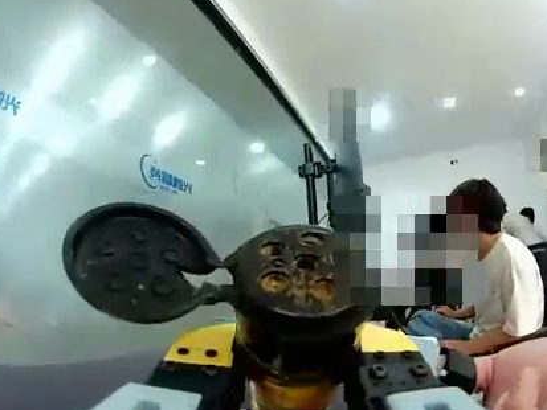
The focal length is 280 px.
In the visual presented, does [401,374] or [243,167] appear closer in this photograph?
[401,374]

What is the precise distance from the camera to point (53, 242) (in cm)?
48.7

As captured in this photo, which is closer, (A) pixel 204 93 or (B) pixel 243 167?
(A) pixel 204 93

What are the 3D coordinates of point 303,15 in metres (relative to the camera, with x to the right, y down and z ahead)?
(0.173, -1.171, 1.433)

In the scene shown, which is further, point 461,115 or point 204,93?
point 461,115

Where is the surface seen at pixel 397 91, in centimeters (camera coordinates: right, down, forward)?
(110.0, -101.7, 218.0)

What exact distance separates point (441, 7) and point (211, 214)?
1.857m

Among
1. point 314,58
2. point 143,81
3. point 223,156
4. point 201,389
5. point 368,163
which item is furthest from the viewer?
point 368,163

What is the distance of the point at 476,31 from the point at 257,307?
7.557 ft

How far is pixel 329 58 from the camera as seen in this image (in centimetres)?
183.6

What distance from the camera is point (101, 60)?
24.99 inches

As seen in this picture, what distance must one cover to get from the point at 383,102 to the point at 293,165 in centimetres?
109.3

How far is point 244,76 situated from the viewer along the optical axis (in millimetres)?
1571

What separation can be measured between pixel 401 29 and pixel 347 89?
2.403ft

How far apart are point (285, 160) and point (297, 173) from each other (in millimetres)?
238

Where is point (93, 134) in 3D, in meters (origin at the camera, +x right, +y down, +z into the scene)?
(-0.483, -0.188, 0.620)

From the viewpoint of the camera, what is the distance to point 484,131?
2569mm

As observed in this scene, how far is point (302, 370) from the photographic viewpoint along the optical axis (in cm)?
7.4

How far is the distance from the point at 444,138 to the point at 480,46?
4.938 ft

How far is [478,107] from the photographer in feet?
7.199

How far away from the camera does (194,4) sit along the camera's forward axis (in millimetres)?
1115

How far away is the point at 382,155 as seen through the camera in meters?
3.346

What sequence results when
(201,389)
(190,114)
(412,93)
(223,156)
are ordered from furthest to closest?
(412,93) > (223,156) > (190,114) > (201,389)
